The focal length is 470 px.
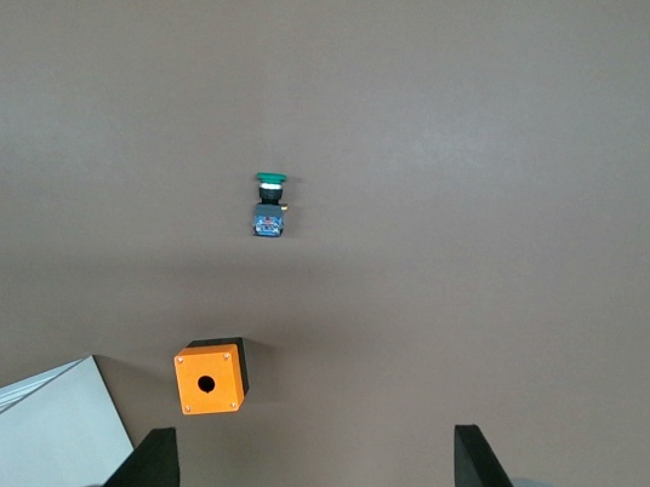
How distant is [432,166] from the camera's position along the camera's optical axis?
23.11 inches

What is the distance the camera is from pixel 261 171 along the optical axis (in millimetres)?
604

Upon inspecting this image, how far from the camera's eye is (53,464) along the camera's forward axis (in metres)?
0.505

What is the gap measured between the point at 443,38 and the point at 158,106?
361mm

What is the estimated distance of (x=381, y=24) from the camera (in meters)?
0.572

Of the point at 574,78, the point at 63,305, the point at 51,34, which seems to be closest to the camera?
the point at 574,78

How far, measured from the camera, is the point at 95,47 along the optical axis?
600mm

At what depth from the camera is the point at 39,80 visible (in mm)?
609

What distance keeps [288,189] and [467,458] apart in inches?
19.76

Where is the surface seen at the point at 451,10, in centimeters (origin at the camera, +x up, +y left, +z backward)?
(28.0, -15.2, -56.4)

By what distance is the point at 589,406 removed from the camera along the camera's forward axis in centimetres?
60.8

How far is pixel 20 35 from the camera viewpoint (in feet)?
1.985

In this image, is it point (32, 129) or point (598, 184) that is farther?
point (32, 129)

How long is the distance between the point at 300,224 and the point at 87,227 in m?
0.279

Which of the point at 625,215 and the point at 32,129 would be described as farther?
the point at 32,129

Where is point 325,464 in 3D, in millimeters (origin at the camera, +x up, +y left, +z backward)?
(-311, -1, -646)

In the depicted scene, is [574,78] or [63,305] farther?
[63,305]

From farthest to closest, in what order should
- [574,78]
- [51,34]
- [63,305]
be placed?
[63,305], [51,34], [574,78]

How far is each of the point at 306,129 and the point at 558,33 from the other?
325mm

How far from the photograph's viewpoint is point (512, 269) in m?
0.595

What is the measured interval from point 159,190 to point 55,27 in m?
0.233

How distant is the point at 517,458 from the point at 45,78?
2.617 ft

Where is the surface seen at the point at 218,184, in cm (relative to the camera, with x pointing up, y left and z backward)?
(7.5, 13.5, -61.0)
